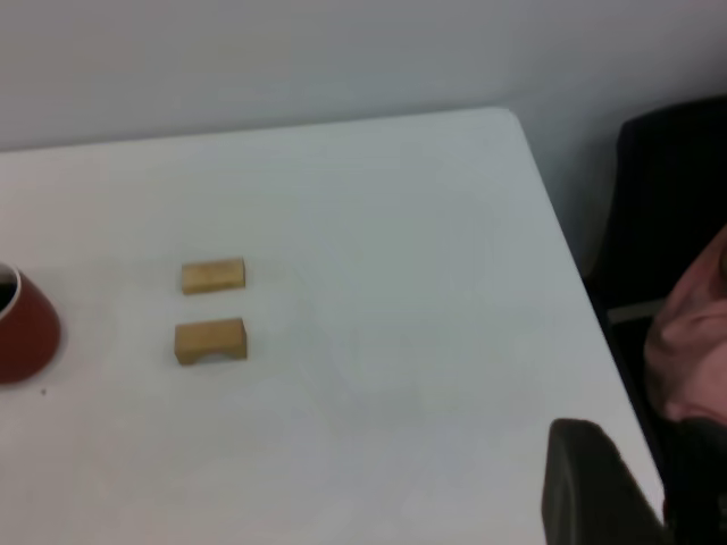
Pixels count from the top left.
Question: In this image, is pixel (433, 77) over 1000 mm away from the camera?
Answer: No.

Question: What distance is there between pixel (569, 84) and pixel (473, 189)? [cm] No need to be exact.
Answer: About 21 cm apart.

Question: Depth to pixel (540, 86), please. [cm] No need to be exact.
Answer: Pixel (540, 86) sits about 86 cm away.

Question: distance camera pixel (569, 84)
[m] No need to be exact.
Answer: Pixel (569, 84) sits about 0.86 m away.

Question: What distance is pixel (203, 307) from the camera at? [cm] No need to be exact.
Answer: 68 cm from the camera.

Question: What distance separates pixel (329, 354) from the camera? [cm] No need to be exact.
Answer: Around 65 cm.

